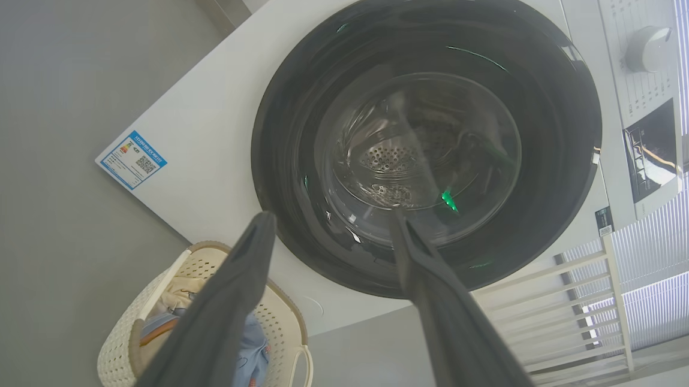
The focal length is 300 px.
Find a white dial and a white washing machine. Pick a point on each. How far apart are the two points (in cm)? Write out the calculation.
White dial: at (650, 50), depth ≈ 32.0 cm
White washing machine: at (445, 86), depth ≈ 38.4 cm
Offset across the image ≈ 22.2 cm
Depth offset = 38.4 − 32.0 = 6.4 cm
Distance = √(offset across the image² + depth offset²) = √(22.2² + 6.4²) = 23.1 cm
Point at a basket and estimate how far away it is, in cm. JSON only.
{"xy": [120, 365], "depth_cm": 31.8}
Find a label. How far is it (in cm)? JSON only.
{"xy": [134, 161], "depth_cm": 46.7}
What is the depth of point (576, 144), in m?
0.360
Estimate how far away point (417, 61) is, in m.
0.353
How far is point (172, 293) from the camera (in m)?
0.450
